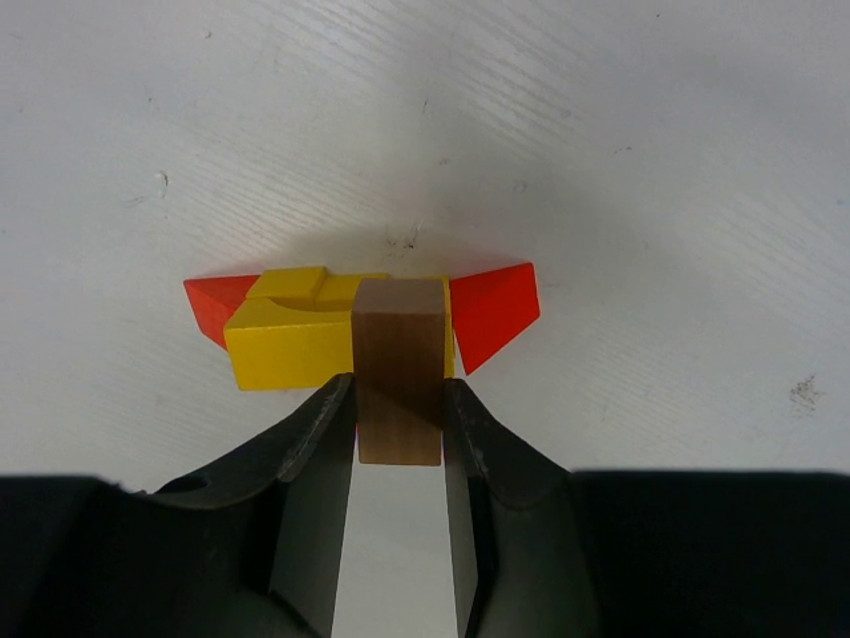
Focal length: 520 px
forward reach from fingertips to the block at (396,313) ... 0.7 cm
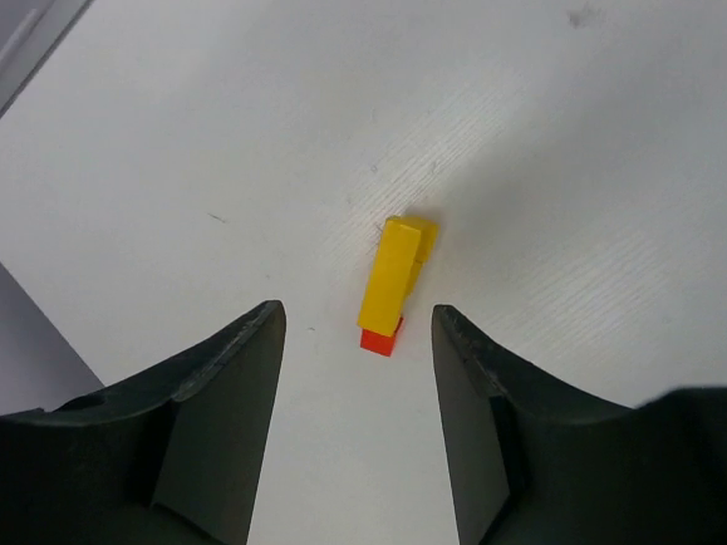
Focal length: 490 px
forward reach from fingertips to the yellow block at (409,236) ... 13.0 cm
